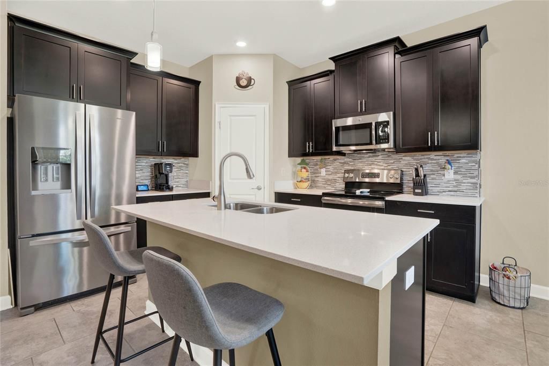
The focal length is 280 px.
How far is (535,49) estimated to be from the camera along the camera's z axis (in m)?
2.62

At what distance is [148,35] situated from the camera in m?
3.44

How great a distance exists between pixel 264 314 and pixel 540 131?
307cm

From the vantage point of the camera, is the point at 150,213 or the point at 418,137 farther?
the point at 418,137

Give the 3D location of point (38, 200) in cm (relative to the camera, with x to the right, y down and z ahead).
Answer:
(-202, 15, 240)

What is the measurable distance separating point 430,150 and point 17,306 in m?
4.09

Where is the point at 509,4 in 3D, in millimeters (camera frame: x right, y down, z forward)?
(2300, -1750, 2738)

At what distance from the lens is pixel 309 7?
2.86 m

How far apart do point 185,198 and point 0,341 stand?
84.5 inches

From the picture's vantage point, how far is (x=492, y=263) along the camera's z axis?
278 centimetres

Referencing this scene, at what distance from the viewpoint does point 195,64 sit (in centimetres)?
439

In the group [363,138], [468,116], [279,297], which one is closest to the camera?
[279,297]

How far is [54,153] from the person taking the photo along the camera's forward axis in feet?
8.14

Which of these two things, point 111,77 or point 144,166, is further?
point 144,166

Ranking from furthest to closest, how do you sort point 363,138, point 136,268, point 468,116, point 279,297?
1. point 363,138
2. point 468,116
3. point 136,268
4. point 279,297

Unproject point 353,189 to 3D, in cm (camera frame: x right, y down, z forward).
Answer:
(108, 8, 382)

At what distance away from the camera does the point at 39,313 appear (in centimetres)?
239

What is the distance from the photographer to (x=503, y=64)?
2.77 meters

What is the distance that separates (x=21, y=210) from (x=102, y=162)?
29.1 inches

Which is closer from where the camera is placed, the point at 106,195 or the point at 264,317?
the point at 264,317

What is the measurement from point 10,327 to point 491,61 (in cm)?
489

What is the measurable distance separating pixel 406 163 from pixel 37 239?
3.85 m

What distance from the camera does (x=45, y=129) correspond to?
243 centimetres
